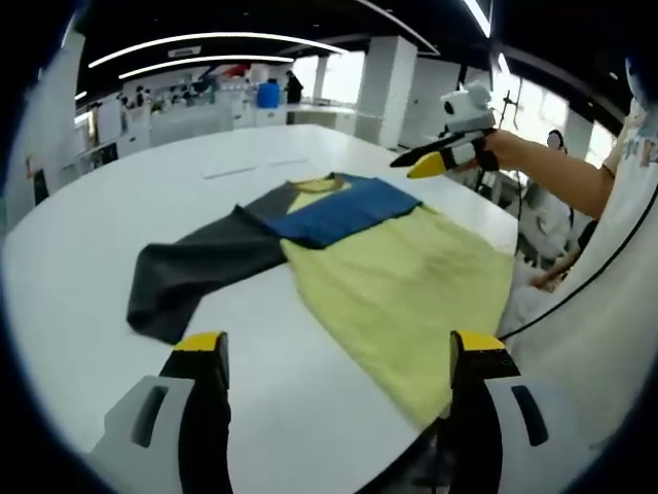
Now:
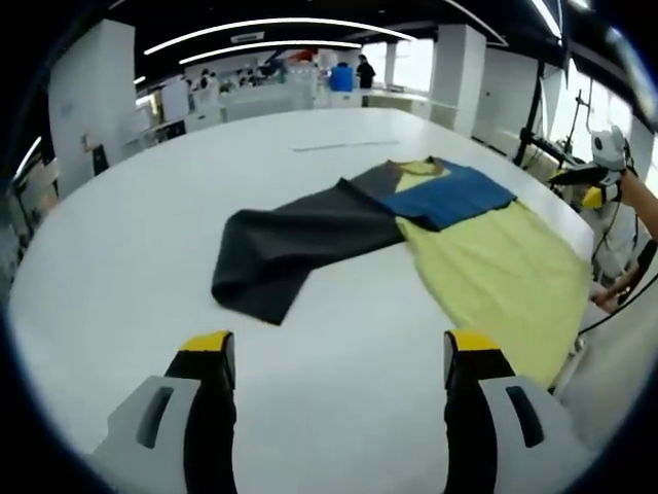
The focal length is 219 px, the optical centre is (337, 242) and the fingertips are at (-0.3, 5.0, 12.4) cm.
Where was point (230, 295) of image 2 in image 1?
[140, 322]
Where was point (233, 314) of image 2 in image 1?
[145, 338]
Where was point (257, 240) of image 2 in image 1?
[160, 271]
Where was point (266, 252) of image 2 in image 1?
[166, 282]
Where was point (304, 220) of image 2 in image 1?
[198, 250]
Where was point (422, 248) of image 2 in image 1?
[302, 267]
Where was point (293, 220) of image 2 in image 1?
[189, 251]
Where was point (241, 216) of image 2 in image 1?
[148, 250]
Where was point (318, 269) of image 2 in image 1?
[208, 294]
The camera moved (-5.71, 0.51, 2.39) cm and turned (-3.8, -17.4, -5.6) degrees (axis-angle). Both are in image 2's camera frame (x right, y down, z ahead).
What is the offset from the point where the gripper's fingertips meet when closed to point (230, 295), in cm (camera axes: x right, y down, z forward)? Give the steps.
In image 1: (140, 322)
Lens distortion: too large to triangulate
Estimated depth ≈ 17.8 cm
Right of the camera ≈ -9.7 cm
Down from the camera ≈ 4.8 cm
Offset = (right, down, depth) - fingertips = (-9.7, 4.8, 17.8) - (-0.3, 5.0, 12.4) = (-9.4, -0.2, 5.4) cm
Is that point where the fingertips would close? no
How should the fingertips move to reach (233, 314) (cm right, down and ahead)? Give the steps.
In image 1: (145, 338)
Lens distortion: too large to triangulate
Estimated depth ≈ 17.0 cm
Right of the camera ≈ -9.1 cm
Down from the camera ≈ 6.3 cm
Offset = (right, down, depth) - fingertips = (-9.1, 6.3, 17.0) - (-0.3, 5.0, 12.4) = (-8.8, 1.3, 4.6) cm
Is that point where the fingertips would close? no
